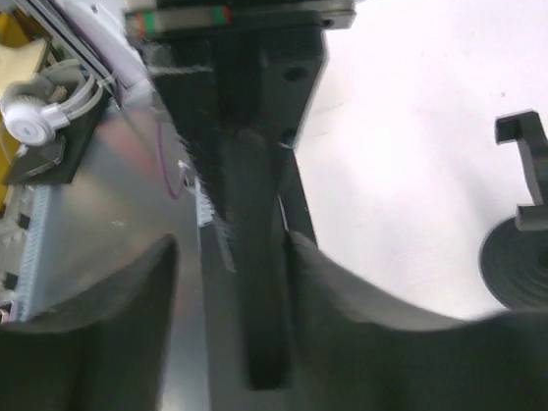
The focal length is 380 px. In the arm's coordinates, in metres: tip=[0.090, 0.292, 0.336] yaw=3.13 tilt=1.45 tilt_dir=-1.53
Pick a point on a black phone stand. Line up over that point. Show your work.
Black phone stand: at (517, 240)
Spot straight below the gripper: (362, 360)
Error right in the image ≈ 0.171 m
Error up in the image ≈ 0.099 m
Image right, in the arm's axes = (cos(yaw), sin(yaw)) = (cos(3.13), sin(3.13)) = (-1.000, 0.012)
Image up, in the arm's axes = (-sin(yaw), cos(yaw)) = (-0.012, -1.000)
Move = error right × image right + error up × image up = 0.171 × (-1.000, 0.012) + 0.099 × (-0.012, -1.000) = (-0.172, -0.097) m
Goal = tip + move = (0.090, 0.292) + (-0.172, -0.097) = (-0.082, 0.195) m
Length of the move = √((-0.172)² + (-0.097)²) = 0.197 m
Lined up before moving (within 0.02 m)? 0.197 ≥ 0.02, so no
